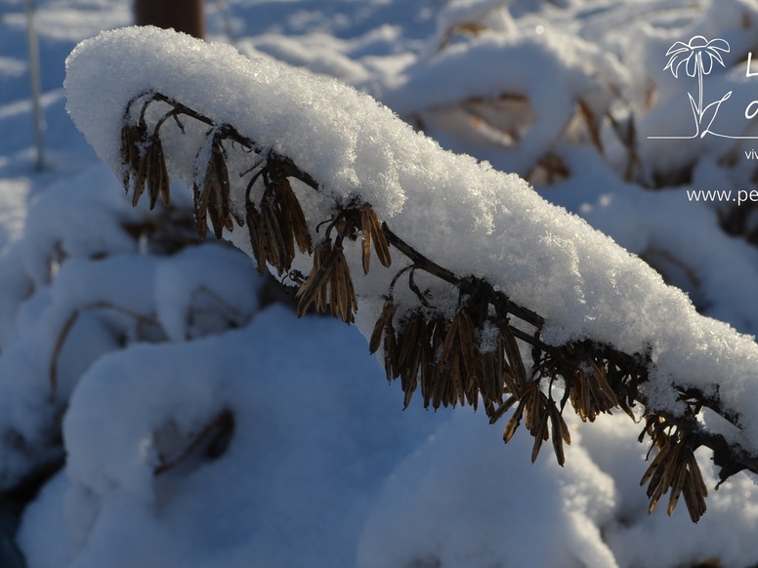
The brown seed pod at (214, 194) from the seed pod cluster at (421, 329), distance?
Around 7.6 centimeters.
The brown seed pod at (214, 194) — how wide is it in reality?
I'd put it at 1.1 centimeters.
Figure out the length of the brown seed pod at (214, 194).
About 2.9 centimeters, I think.
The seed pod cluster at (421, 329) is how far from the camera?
Maybe 37.1 centimeters.
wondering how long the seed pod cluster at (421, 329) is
I'd guess 21.4 centimeters.
